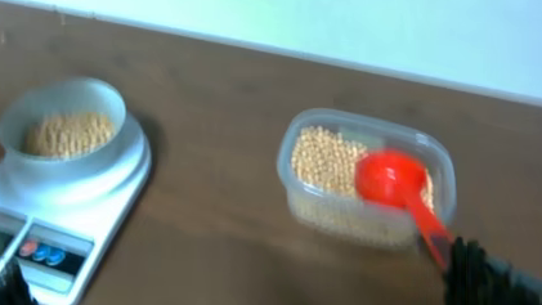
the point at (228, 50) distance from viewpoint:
640 millimeters
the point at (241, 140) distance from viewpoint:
506 millimeters
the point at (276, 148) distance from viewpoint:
504 millimeters
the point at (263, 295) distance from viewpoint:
373 millimeters
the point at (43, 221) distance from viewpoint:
369 millimeters
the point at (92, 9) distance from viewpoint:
667 millimeters
